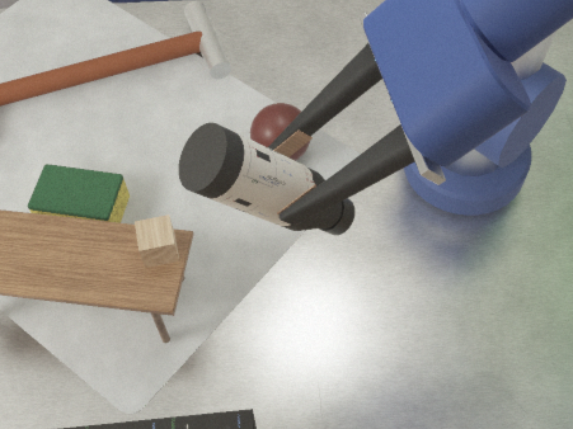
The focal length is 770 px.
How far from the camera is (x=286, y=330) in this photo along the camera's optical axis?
74.8 cm

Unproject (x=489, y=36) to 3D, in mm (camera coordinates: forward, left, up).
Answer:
(420, -111, 98)

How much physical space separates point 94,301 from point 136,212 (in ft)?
0.559

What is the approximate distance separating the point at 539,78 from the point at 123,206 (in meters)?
0.437

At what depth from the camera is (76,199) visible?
0.789 m

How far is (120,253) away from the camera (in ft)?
2.299

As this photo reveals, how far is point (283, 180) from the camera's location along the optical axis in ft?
1.648

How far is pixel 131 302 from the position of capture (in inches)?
26.51

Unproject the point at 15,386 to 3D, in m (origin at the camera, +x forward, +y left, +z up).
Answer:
(0.725, 0.256, -0.163)

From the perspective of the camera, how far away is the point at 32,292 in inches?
26.83

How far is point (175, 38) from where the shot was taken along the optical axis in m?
0.928

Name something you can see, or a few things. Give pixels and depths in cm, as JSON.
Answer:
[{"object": "block", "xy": [156, 241], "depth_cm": 67.0}, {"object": "sponge", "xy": [79, 194], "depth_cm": 79.2}, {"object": "bottle", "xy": [253, 179], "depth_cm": 48.5}]

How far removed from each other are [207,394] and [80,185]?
0.838 ft

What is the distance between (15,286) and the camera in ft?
2.248
